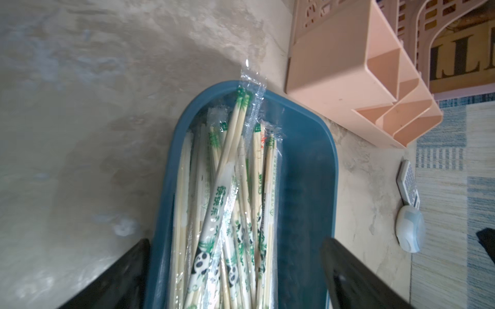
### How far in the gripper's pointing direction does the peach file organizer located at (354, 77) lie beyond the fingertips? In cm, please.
10.9 centimetres

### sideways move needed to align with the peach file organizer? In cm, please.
Right: 10.7 centimetres

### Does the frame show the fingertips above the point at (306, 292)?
Yes

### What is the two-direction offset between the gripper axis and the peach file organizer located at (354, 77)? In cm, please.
Right: 10.7 centimetres / up: 7.2 centimetres

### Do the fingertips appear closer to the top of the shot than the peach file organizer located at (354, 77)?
No

